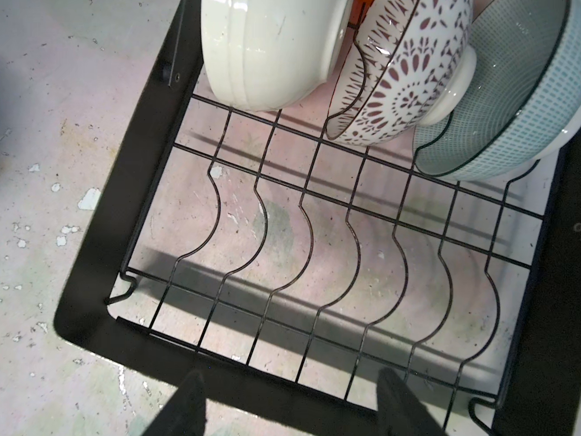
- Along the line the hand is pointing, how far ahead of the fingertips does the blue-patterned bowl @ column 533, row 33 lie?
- 13.4 centimetres
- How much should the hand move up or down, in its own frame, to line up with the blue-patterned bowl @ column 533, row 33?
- 9.8 centimetres up
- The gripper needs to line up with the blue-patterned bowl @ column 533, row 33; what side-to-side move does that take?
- 14.1 centimetres right
